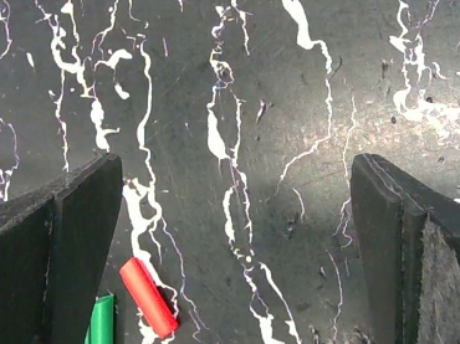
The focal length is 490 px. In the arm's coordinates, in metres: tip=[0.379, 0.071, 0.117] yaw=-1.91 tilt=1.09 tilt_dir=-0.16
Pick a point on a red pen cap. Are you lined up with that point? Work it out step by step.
Red pen cap: at (138, 282)
Where the gripper would land if lowered vertically: (303, 175)
Offset right in the picture ≈ -0.085 m
Offset up in the picture ≈ -0.054 m
Picture right, in the arm's axes = (cos(yaw), sin(yaw)) = (cos(-1.91), sin(-1.91)) = (-0.333, -0.943)
Picture up, in the arm's axes = (-sin(yaw), cos(yaw)) = (0.943, -0.333)
Move = offset right × picture right + offset up × picture up = -0.085 × (-0.333, -0.943) + (-0.054) × (0.943, -0.333) = (-0.023, 0.098) m
Goal = tip + move = (0.379, 0.071) + (-0.023, 0.098) = (0.356, 0.169) m
Distance to move = √((-0.023)² + 0.098²) = 0.101 m
Lined up (within 0.02 m)? 0.101 ≥ 0.02, so no
